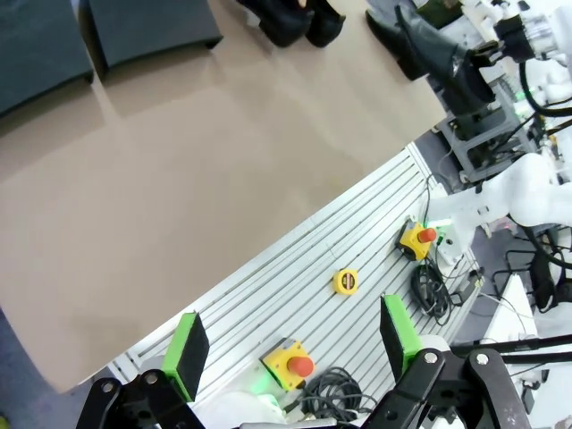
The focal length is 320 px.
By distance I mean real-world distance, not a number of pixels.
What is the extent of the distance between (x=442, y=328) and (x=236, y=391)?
0.65m

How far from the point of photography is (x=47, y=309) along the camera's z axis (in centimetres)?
33.9

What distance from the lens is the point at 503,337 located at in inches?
35.66

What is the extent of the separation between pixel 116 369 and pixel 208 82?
54.1 cm

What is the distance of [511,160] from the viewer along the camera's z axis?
7.262 ft

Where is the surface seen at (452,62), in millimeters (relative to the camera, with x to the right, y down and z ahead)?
(320, -306, 520)

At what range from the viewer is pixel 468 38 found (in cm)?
180.8

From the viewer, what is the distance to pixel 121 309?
15.49 inches

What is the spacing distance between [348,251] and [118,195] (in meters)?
0.54

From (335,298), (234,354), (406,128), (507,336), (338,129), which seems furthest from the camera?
(507,336)

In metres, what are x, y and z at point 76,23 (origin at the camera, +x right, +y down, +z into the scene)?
(-0.325, -0.302, 0.355)

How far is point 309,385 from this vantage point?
2.076 feet

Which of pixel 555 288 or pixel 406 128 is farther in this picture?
pixel 555 288

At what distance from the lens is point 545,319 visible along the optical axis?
2421mm

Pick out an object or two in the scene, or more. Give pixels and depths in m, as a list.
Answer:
- yellow tape roll (346, 281): 0.735 m

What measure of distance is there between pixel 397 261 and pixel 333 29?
0.62 m

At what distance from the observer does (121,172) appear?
0.44 m

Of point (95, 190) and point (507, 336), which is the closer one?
point (95, 190)
